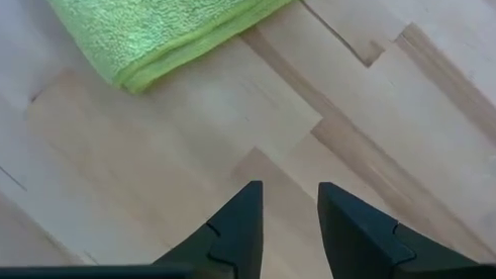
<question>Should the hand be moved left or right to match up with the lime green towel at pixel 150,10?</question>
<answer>left</answer>
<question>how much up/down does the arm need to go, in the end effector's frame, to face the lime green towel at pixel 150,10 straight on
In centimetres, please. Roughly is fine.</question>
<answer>6 up</answer>
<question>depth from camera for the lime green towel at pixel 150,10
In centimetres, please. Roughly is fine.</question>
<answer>20</answer>
